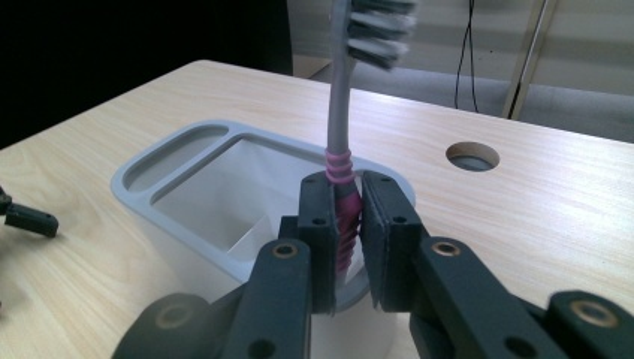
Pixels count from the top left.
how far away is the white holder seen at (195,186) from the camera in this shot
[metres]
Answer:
0.181 metres
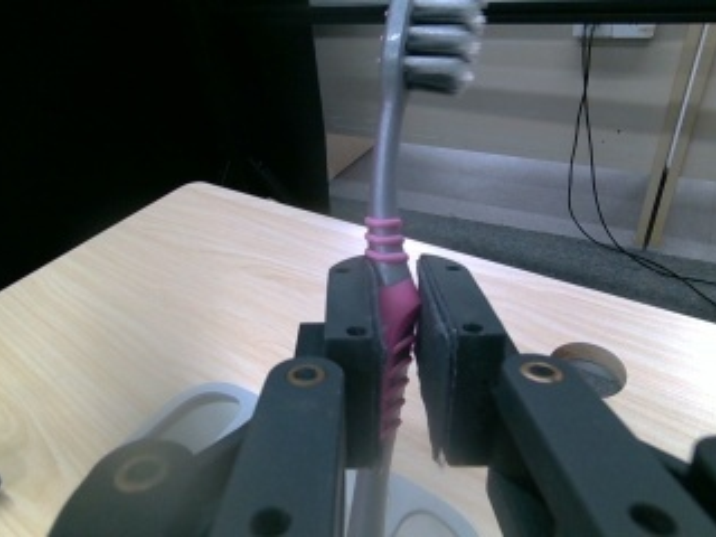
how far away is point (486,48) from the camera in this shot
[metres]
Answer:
1.342 metres
